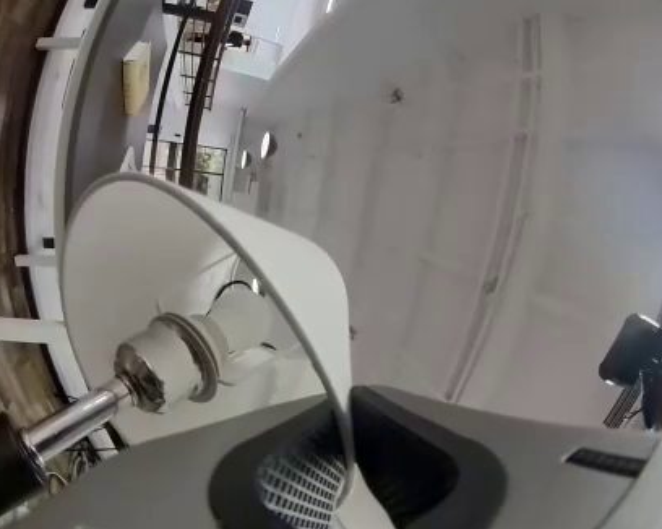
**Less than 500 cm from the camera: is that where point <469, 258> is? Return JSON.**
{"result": true}

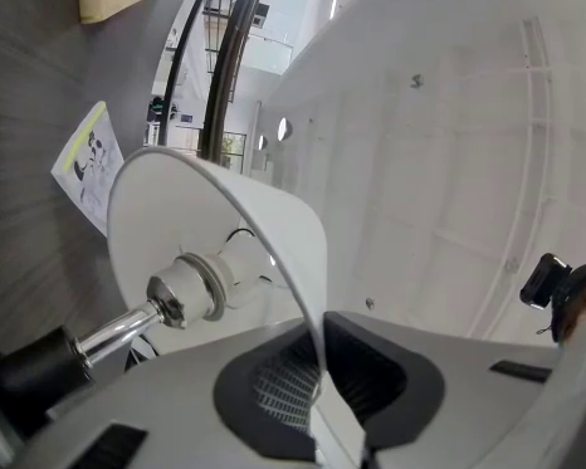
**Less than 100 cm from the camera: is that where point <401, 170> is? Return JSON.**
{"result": false}

